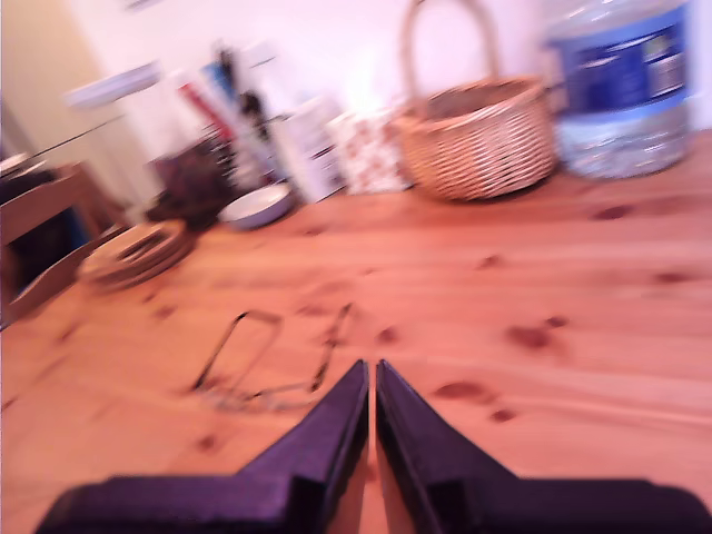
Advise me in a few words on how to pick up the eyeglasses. Gently by the frame, avoiding the lenses
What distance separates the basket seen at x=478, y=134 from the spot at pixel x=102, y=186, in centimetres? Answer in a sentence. It's about 78.0 centimeters.
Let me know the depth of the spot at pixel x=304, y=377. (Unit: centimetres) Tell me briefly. Roughly 47.4 centimeters from the viewpoint.
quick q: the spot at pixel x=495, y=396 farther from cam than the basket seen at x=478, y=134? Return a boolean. False
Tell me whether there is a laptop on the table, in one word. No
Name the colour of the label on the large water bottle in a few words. Blue
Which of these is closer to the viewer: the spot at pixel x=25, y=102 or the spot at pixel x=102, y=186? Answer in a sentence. The nearer one is the spot at pixel x=102, y=186.
